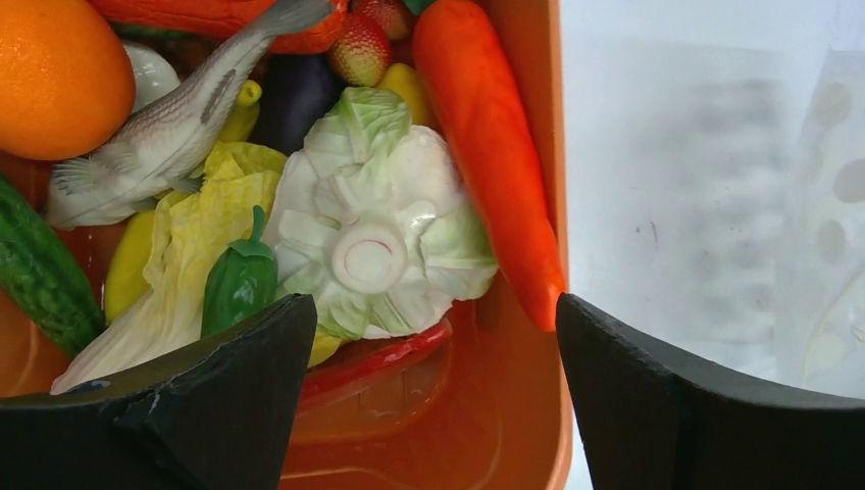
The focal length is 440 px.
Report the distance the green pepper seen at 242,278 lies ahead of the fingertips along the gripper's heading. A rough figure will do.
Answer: Approximately 30 mm.
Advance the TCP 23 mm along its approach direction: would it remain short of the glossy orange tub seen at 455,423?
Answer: no
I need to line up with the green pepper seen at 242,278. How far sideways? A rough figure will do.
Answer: Roughly 83 mm left for the green pepper seen at 242,278.
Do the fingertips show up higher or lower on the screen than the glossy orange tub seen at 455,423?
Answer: The fingertips are higher in the frame.
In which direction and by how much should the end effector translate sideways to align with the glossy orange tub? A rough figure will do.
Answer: 12 mm right, roughly.
